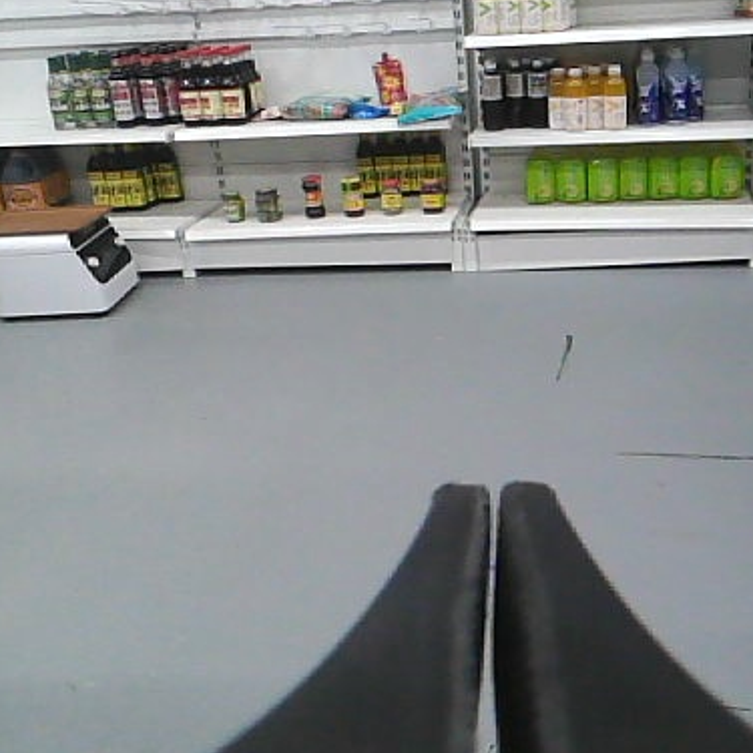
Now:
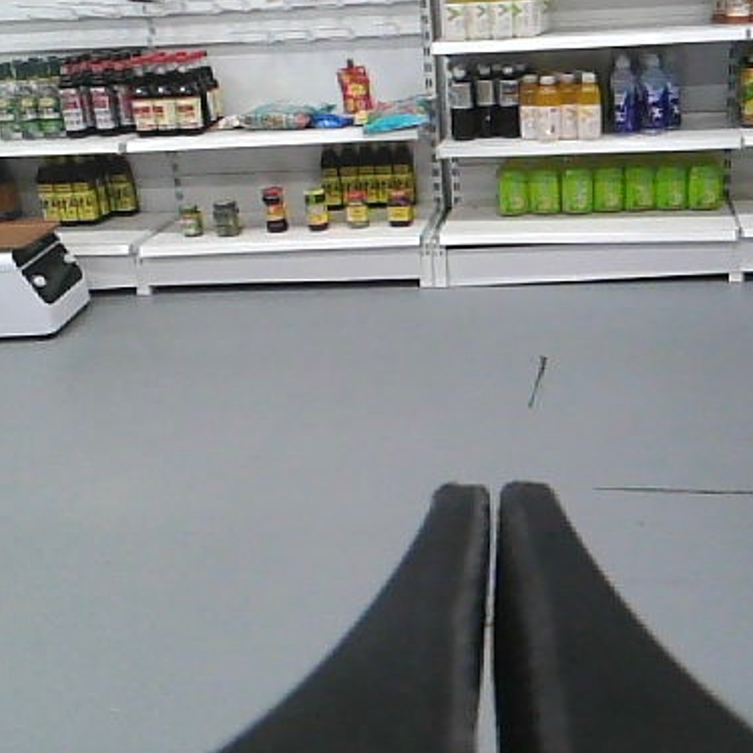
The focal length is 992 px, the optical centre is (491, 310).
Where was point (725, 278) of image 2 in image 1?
[746, 263]
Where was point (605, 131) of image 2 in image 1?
[630, 122]
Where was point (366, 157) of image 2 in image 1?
[400, 147]
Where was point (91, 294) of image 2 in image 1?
[140, 276]
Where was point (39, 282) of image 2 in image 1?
[93, 262]
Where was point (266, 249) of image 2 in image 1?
[305, 234]
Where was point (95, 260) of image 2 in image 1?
[143, 243]
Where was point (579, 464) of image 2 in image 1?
[603, 432]
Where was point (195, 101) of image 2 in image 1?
[239, 92]
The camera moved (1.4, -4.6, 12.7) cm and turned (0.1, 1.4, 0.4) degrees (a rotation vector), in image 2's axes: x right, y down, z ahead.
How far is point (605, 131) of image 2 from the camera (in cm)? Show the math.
Same point in image 1: (630, 122)
Lens distortion: small
Corrected for the turn = (630, 122) rotated by (-0.1, -1.4, -0.4) degrees = (604, 123)
Shift in y = 123 - 131 = -8 px, too small to triangulate
Estimated depth: about 297.1 cm
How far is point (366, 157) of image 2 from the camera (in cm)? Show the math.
Same point in image 1: (400, 147)
Lens distortion: small
Corrected for the turn = (400, 147) rotated by (-0.1, -1.4, -0.4) degrees = (374, 149)
Shift in x = 374 - 366 = 8 px, too small to triangulate
Estimated depth: about 323.3 cm
